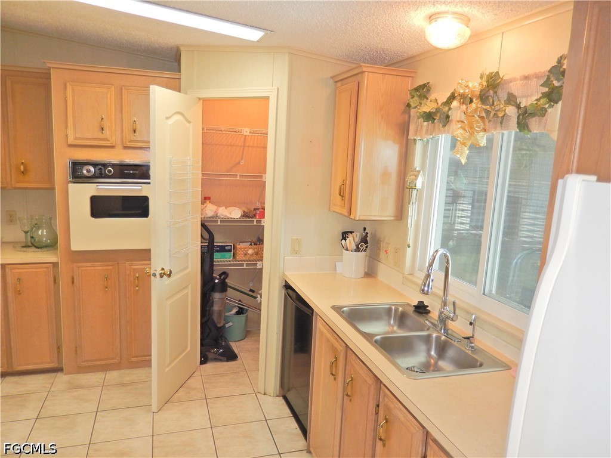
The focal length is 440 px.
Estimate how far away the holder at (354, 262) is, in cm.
295.9
